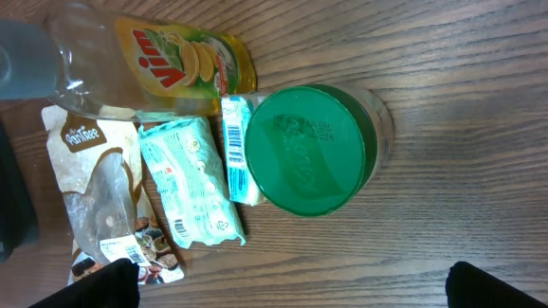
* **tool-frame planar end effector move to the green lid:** 0.2 in to the right and 0.8 in up
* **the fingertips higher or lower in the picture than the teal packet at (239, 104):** lower
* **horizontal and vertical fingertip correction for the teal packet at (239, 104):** 1.6 in to the left and 0.9 in up
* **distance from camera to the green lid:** 5.8 in
